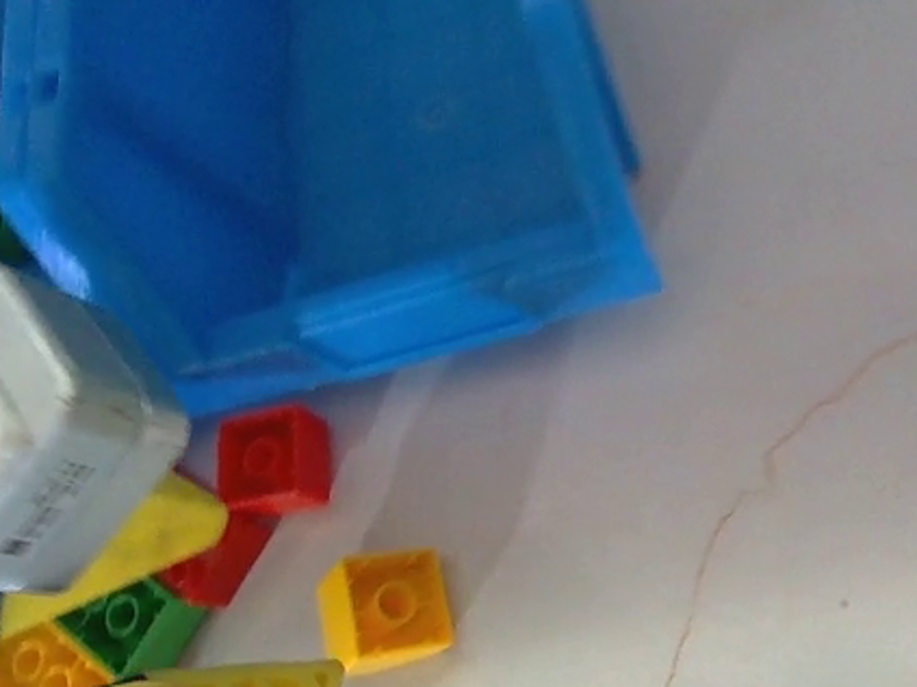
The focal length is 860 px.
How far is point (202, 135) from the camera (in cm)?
29.1
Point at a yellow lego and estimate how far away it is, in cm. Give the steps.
Position in the image: (386, 610)
Opposite edges: (322, 620), (448, 601)
Apparent size = √((448 − 322)² + (620 − 601)²) = 127 px
Real size ≈ 3.9 cm
Distance from the camera = focal length × real size ÷ apparent size = 860 × 3.9 ÷ 127 = 26.4 cm
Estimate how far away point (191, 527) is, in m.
0.245
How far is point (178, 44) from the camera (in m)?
0.288
